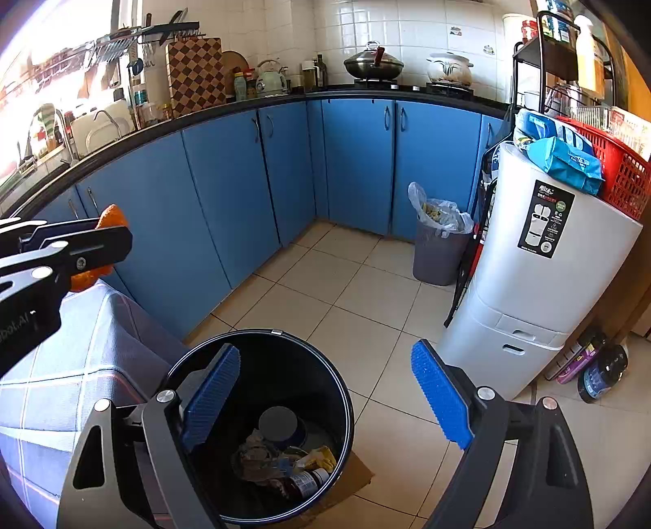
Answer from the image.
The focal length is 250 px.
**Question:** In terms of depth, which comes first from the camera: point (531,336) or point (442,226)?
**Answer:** Point (531,336)

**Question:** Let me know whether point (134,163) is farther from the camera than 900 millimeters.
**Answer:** No

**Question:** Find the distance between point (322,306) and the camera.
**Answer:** 1011 millimeters

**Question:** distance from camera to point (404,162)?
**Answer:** 1012 millimeters

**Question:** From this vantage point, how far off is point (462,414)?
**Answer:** 63 millimeters

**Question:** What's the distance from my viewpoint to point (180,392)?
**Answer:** 73 millimeters

